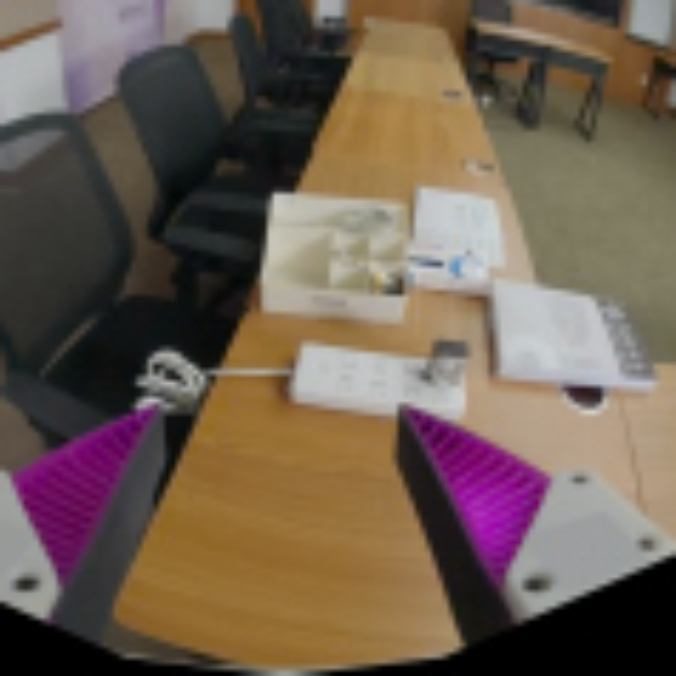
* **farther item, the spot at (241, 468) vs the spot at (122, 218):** the spot at (122, 218)
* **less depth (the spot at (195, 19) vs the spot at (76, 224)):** the spot at (76, 224)
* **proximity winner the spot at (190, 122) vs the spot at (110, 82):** the spot at (190, 122)
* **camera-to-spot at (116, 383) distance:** 99.2 centimetres
